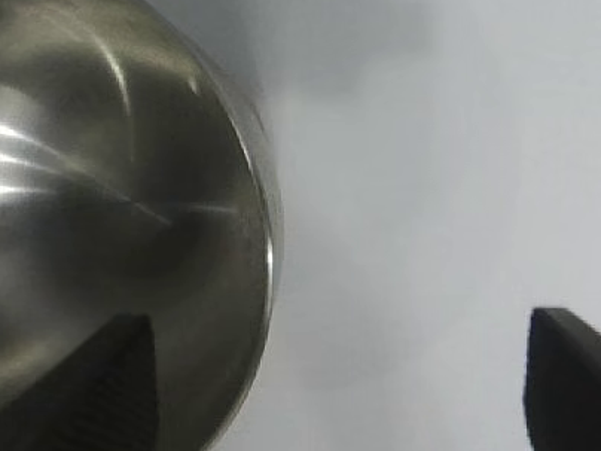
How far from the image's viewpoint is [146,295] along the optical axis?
34.0 centimetres

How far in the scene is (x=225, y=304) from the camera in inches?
12.66

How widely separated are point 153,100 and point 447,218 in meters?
0.13

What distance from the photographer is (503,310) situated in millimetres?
321

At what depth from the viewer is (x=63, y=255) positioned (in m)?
0.34

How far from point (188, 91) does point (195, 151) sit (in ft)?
0.08

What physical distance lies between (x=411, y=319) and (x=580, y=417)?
0.23 m

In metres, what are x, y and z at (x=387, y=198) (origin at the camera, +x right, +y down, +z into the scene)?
(0.037, -0.011, 0.326)

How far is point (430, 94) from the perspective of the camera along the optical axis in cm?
31.6

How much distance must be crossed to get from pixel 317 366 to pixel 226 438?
5.5cm

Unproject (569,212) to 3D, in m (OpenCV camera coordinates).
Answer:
(0.110, -0.005, 0.309)

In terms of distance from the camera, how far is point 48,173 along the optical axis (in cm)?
33.6

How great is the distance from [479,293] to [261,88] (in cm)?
12.9

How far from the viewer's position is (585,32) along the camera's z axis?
29.8 centimetres

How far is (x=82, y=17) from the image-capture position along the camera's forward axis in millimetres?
289

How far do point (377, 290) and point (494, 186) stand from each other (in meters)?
0.07

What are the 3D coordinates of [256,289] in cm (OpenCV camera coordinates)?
(-1.8, 2.6, 30.9)

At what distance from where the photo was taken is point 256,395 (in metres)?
0.35
